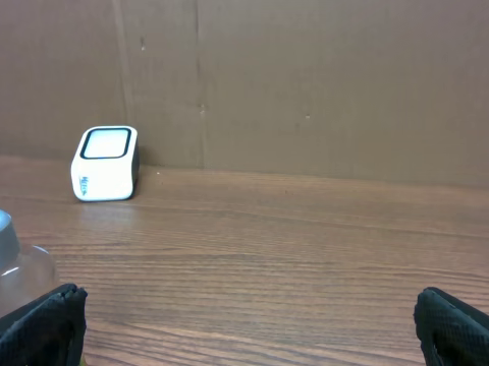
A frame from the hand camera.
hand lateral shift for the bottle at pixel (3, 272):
Left: 139 millimeters.
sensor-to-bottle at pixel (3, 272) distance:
179 millimeters.
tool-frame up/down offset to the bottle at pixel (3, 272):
Down: 49 millimeters.
